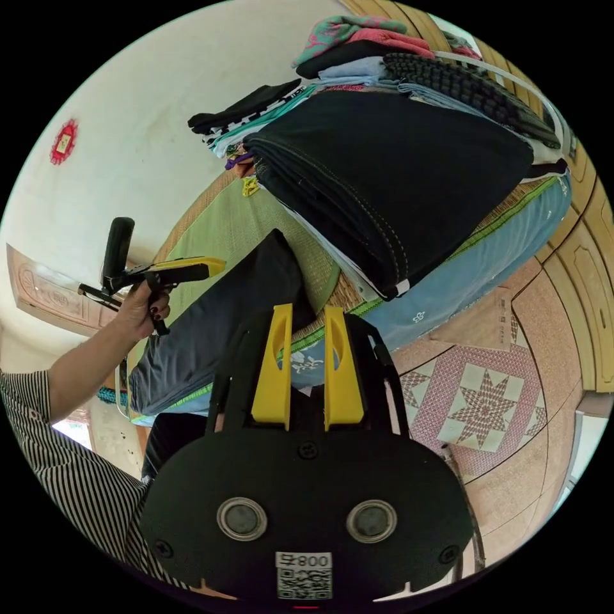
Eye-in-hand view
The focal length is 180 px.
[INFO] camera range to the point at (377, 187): 129 millimetres
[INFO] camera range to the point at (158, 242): 1004 millimetres
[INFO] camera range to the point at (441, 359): 695 millimetres
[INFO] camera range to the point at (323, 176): 150 millimetres
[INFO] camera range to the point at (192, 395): 411 millimetres
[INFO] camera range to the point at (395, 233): 115 millimetres
